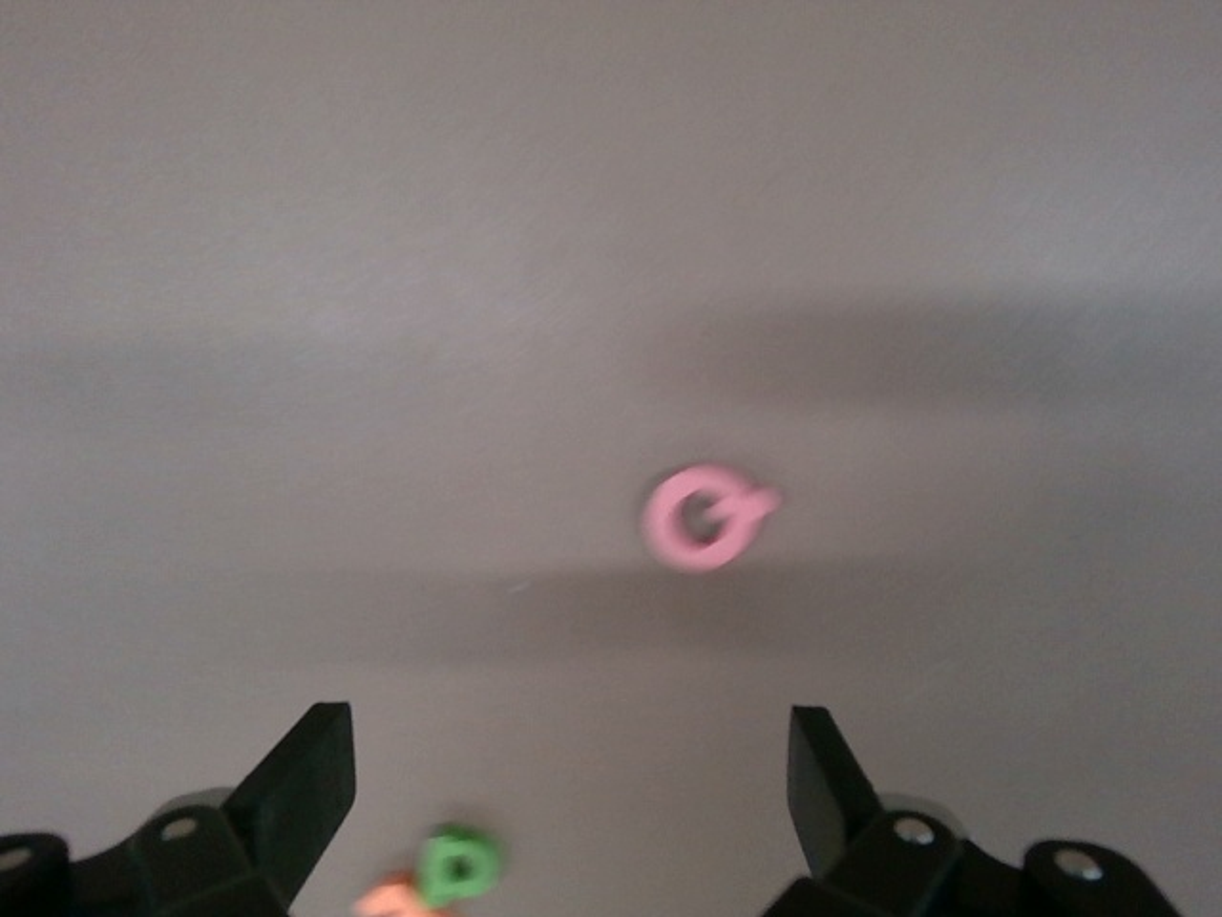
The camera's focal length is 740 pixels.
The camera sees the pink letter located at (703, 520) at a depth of 24 cm.
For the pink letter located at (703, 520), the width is 3 cm.
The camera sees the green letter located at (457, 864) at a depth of 27 cm.
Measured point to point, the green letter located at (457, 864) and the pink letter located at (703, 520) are 16 cm apart.
